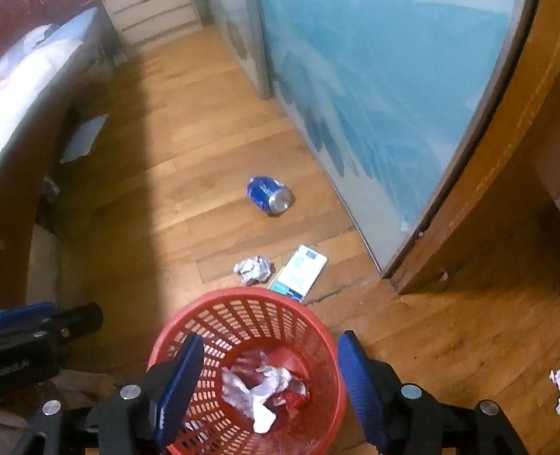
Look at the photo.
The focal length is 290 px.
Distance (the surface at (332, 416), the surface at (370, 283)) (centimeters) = 37.9
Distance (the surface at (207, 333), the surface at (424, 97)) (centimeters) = 47.8
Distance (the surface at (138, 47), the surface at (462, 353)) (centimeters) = 213.3
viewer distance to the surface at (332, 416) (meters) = 0.296
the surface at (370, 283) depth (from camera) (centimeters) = 63.0
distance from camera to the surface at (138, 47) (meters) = 1.373
